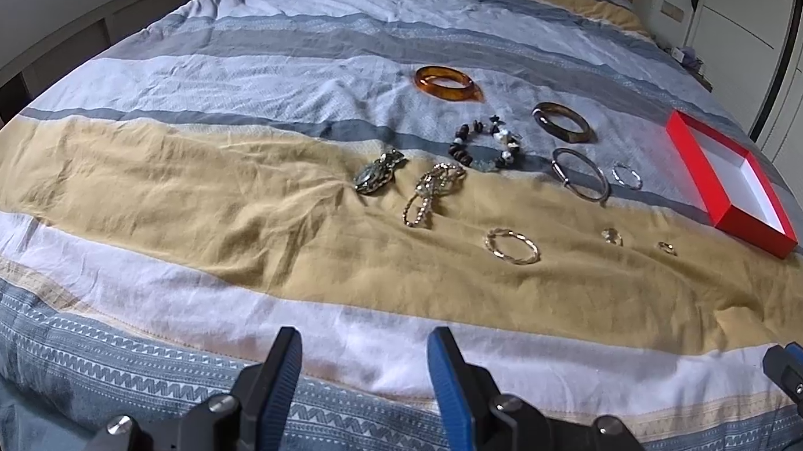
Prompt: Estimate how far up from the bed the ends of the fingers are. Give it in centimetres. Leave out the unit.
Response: 6.0

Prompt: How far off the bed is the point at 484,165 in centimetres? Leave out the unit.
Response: 0.0

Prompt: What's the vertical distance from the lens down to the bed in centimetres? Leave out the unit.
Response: 18.3

